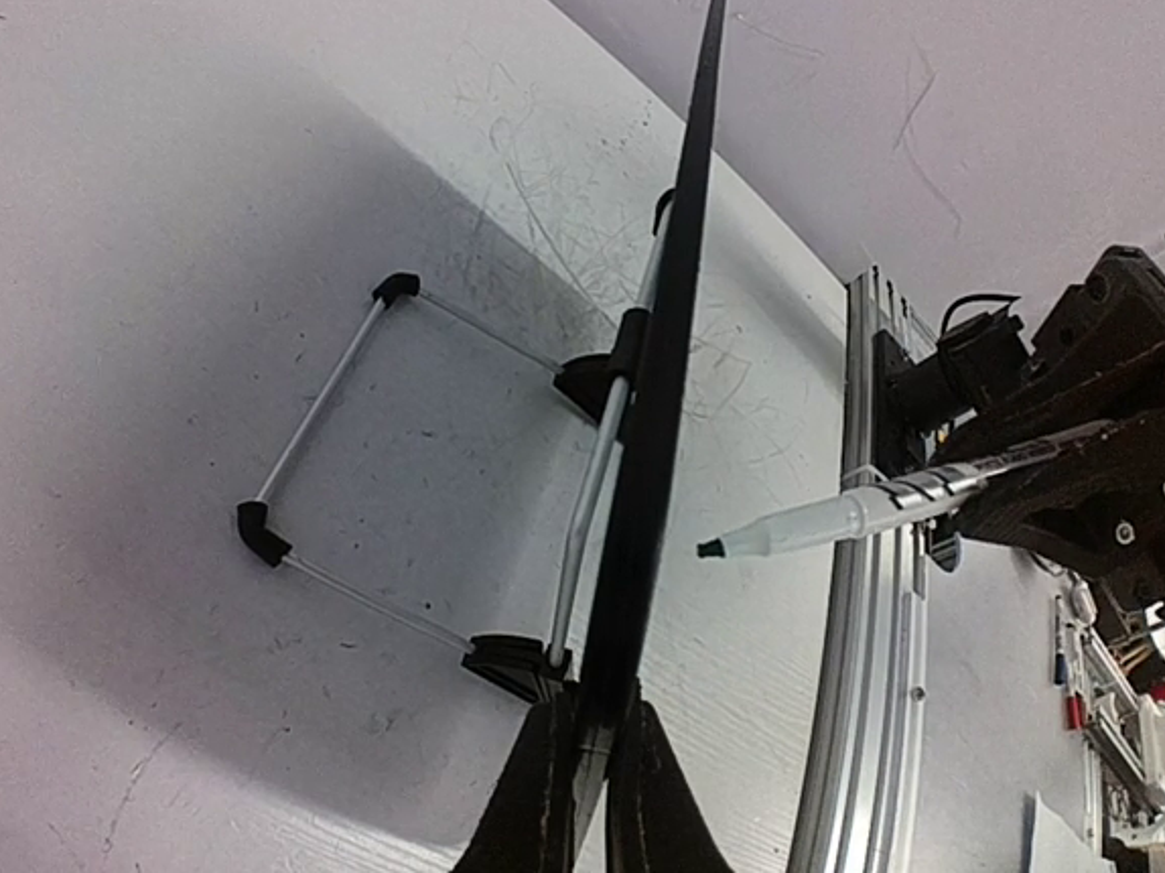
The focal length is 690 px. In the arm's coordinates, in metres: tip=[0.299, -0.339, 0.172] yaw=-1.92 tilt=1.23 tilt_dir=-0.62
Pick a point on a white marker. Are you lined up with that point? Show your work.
White marker: pixel (873, 508)
Going straight down, the gripper lands at: (306, 771)
Offset right in the image ≈ 0.049 m
Offset up in the image ≈ 0.041 m
Image right, in the arm's axes = (cos(yaw), sin(yaw)) = (cos(-1.92), sin(-1.92)) = (-0.342, -0.940)
Image up, in the arm's axes = (-sin(yaw), cos(yaw)) = (0.940, -0.342)
Move = offset right * image right + offset up * image up = 0.049 * (-0.342, -0.940) + 0.041 * (0.940, -0.342) = (0.022, -0.060) m
New position = tip + move = (0.299, -0.339) + (0.022, -0.060) = (0.321, -0.399) m
Length of the move = sqrt(0.022^2 + (-0.060)^2) = 0.064 m
Lined up (within 0.02 m)? 0.064 >= 0.02, so no
